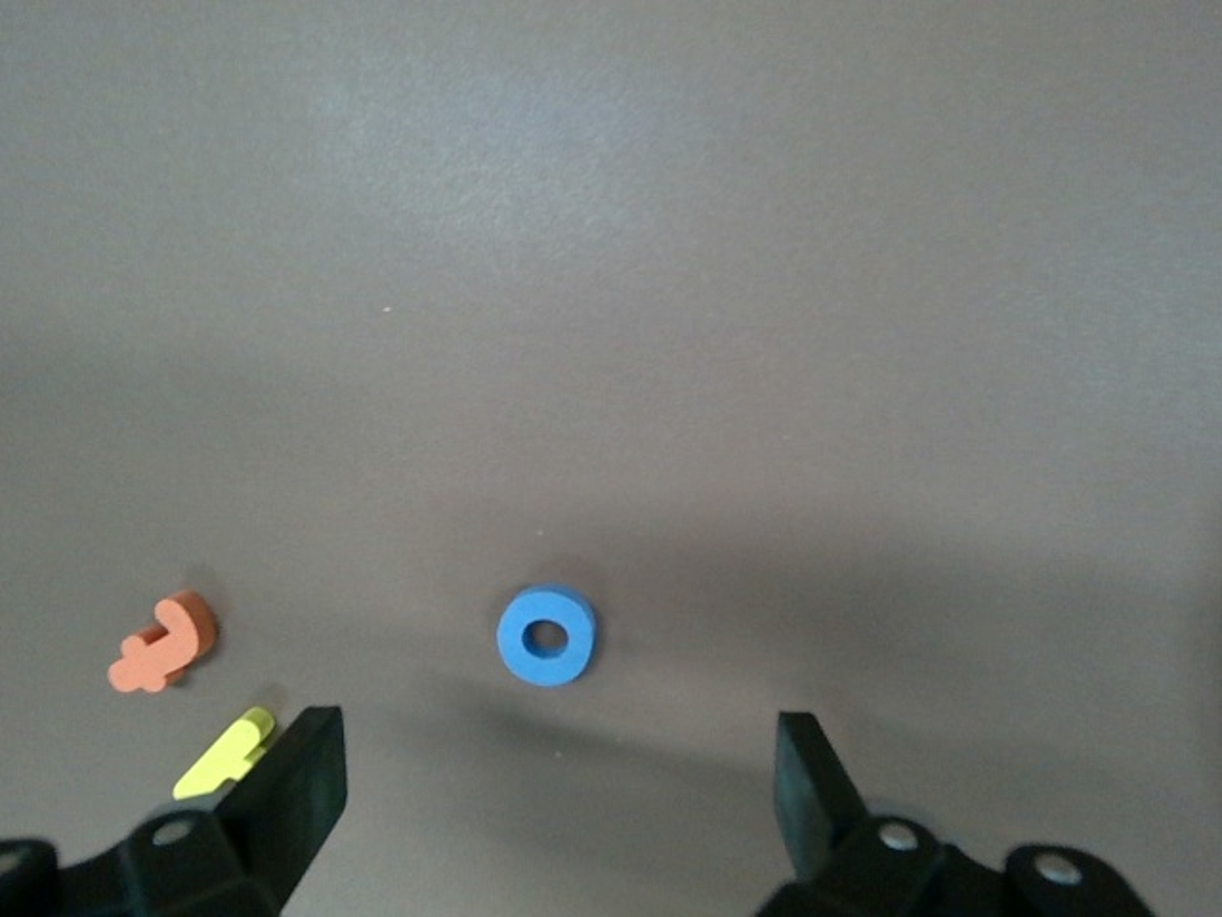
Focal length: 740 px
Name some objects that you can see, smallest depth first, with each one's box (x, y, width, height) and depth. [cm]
blue ring: [496, 583, 100, 105], 18.7 cm
orange foam piece: [109, 590, 109, 103], 19.4 cm
yellow foam piece: [172, 707, 103, 93], 19.7 cm

